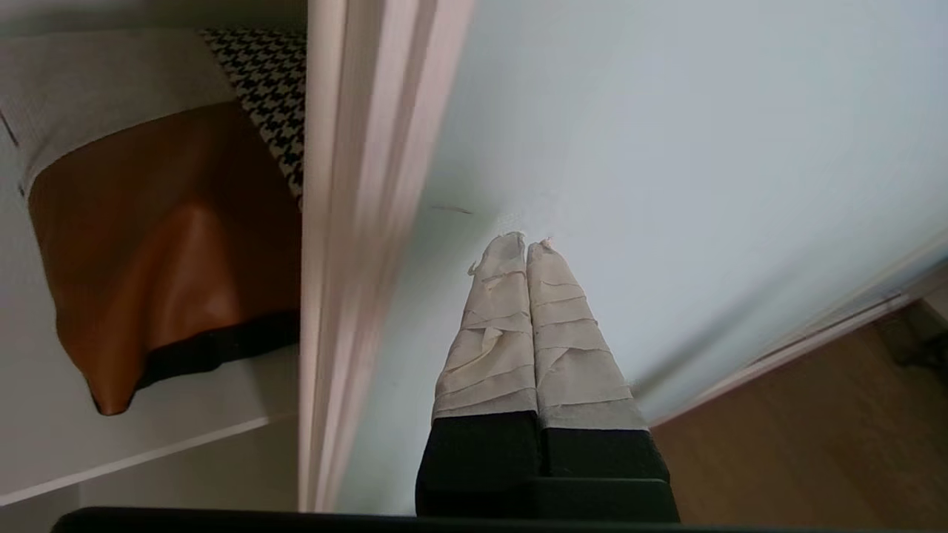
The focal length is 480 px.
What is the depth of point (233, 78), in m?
0.479
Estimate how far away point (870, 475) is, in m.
1.266
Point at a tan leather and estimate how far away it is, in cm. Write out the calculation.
Pixel: (166, 213)
Edges: (101, 138), (212, 328)
Size in the image = sqrt((212 - 101)**2 + (328 - 138)**2) = 220 px
Real size ~ 19.1 cm
Depth = focal length * real size / size in the image = 480 * 19.1 / 220 = 41.7 cm
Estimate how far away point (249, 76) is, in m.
0.487
